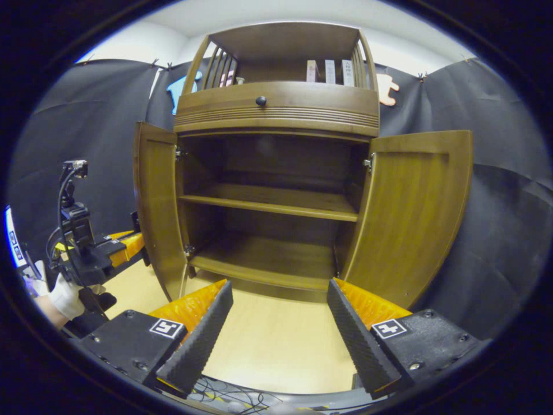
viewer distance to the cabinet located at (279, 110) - 38 centimeters.
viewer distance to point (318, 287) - 54 centimeters.
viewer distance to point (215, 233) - 83 centimeters.
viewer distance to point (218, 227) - 86 centimeters.
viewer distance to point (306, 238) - 87 centimeters.
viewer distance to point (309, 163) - 75 centimeters.
